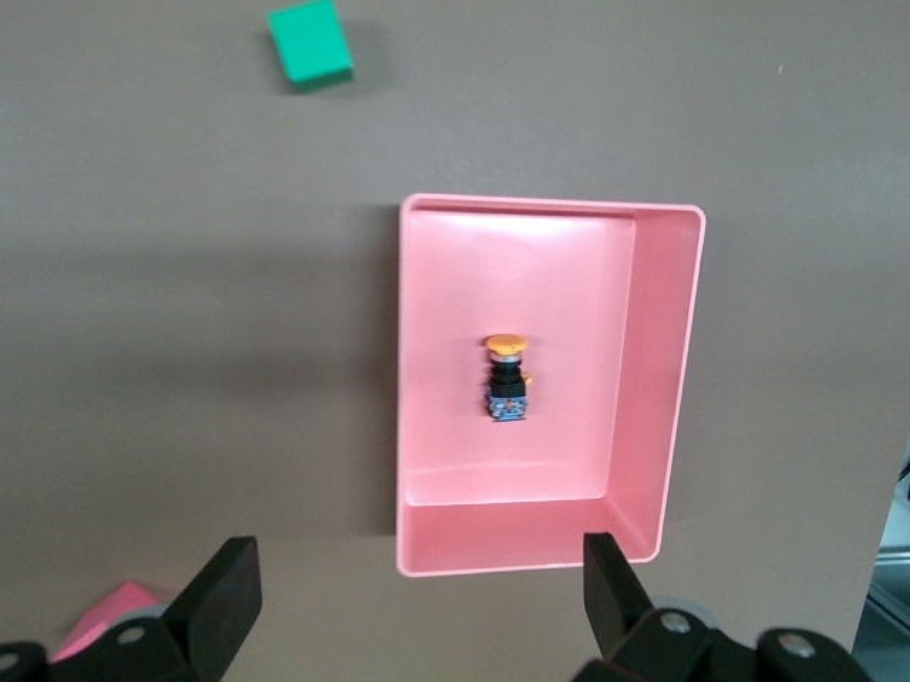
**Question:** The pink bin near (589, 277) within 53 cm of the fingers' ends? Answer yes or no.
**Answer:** yes

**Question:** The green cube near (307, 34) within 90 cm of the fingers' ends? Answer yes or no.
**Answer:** yes

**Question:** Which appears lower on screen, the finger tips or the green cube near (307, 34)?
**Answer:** the finger tips

